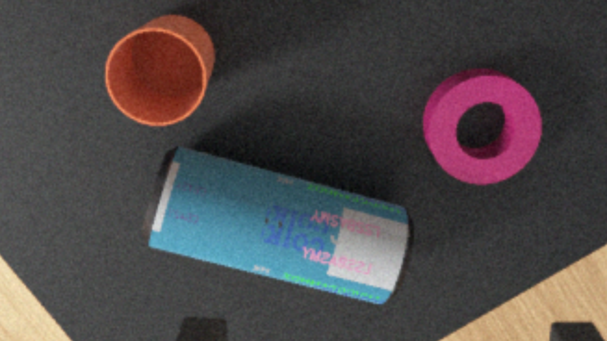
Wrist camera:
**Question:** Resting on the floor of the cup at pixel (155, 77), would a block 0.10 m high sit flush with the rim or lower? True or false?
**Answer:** false

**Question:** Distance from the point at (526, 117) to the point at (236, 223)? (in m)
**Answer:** 0.16

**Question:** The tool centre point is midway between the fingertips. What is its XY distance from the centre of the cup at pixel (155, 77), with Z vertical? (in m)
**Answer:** 0.08

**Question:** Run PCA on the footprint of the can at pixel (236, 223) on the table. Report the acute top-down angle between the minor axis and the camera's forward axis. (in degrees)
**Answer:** 17

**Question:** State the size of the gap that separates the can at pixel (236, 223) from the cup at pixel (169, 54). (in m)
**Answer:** 0.02

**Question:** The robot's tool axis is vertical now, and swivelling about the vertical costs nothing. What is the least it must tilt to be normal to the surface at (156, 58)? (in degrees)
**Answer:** 0

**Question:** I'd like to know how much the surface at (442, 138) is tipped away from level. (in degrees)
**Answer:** 0

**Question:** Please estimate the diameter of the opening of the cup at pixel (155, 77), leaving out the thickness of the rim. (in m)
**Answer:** 0.04

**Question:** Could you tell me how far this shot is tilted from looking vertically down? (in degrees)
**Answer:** 20

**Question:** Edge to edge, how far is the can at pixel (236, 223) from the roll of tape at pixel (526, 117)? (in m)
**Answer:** 0.03

